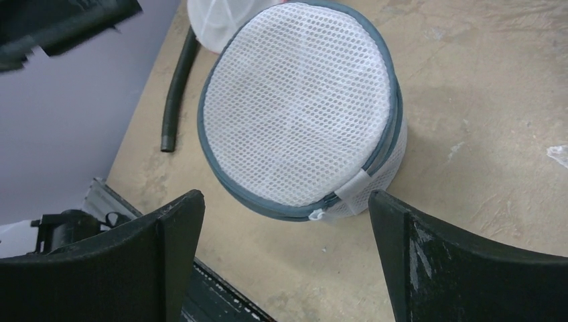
The laundry bag @ column 302, row 124 - right of the hand or not? True or false?
True.
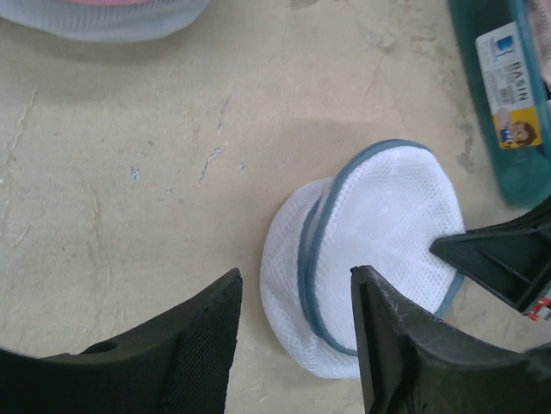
The paper label - right of the hand or not? True or false?
True.
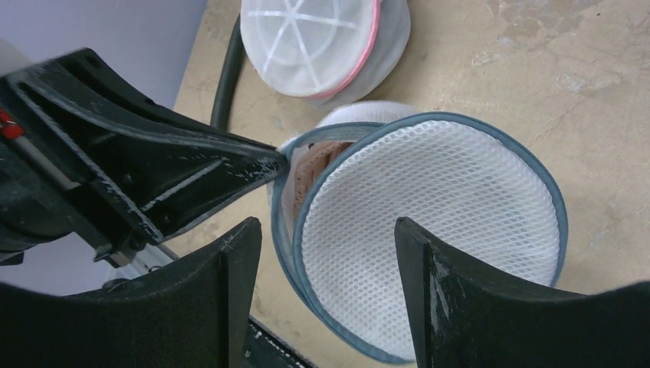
The laundry bag @ column 391, row 161 - right of the hand or not? True or false?
True.
